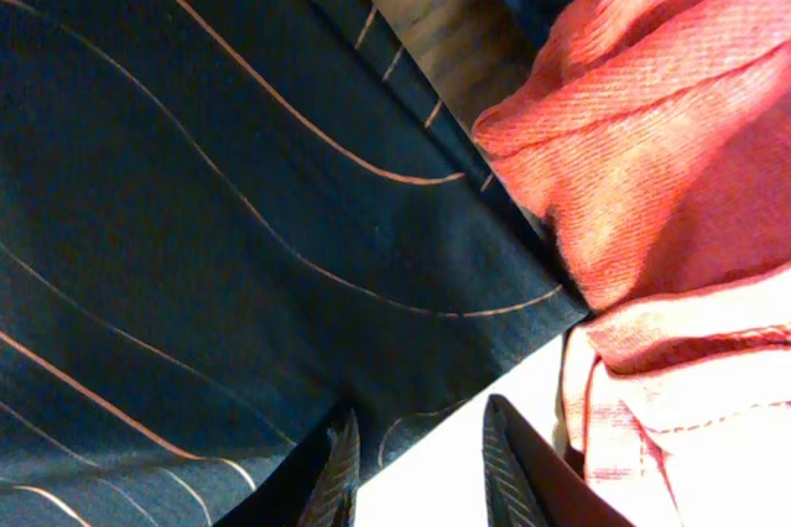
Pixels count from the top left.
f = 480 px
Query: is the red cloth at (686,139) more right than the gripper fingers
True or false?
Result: True
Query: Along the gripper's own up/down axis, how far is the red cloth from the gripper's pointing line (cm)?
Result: Up: 6.0 cm
